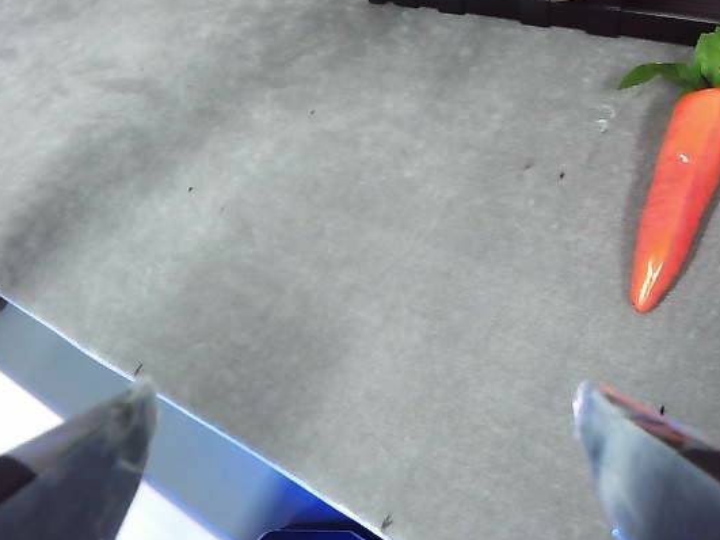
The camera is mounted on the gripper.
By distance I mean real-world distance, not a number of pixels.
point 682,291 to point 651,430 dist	28 cm
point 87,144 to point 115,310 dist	20 cm
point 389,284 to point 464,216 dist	7 cm
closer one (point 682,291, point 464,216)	point 682,291
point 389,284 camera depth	41 cm
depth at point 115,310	49 cm
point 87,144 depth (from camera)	60 cm
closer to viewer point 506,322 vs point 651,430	point 651,430
